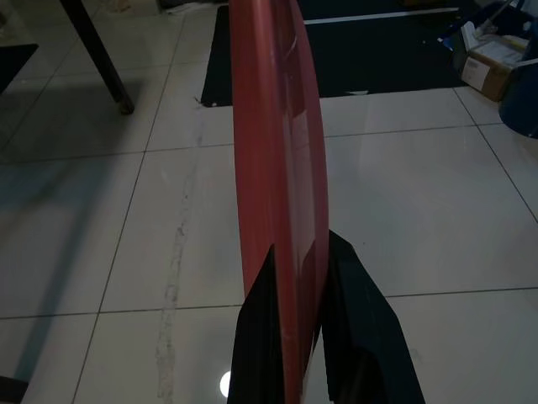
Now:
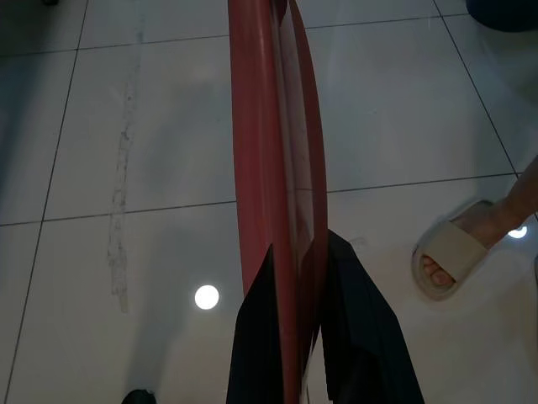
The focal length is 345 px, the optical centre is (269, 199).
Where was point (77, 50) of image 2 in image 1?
[145, 152]
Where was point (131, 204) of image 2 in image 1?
[182, 300]
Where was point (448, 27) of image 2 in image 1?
[485, 136]
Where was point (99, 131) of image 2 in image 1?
[157, 227]
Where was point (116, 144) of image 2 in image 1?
[172, 239]
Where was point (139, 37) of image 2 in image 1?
[198, 141]
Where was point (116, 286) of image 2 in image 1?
[162, 388]
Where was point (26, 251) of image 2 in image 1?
[81, 343]
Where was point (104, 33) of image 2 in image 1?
[168, 137]
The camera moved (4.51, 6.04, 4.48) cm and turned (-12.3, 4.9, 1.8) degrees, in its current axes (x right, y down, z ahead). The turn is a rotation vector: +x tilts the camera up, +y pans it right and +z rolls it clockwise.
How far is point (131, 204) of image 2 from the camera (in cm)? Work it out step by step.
In image 1: (182, 300)
Lens distortion: small
With the camera's turn undone = (182, 300) rotated by (12.3, -4.9, -1.8) degrees = (156, 228)
Parallax in x = 156 - 131 = 25 px
Pixels from centre = 156 - 269 = -113 px
Depth = (focal length * move right - pixels from centre * move ahead) / parallax = (345 * 4.51 - (-113) * 4.48) / 25 = (1555.95 - (-506.24)) / 25 = 2062.19 / 25 = 82.5 cm
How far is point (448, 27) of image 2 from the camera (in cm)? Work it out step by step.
In image 1: (485, 136)
Lens distortion: small
With the camera's turn undone = (485, 136) rotated by (12.3, -4.9, -1.8) degrees = (455, 54)
Parallax in y = 54 - 27 = 27 px
Pixels from centre = 54 - 199 = -145 px
Depth = (focal length * move down - pixels from centre * move ahead) / parallax = (345 * 6.04 - (-145) * 4.48) / 27 = (2083.8 - (-649.6)) / 27 = 2733.4 / 27 = 101.2 cm
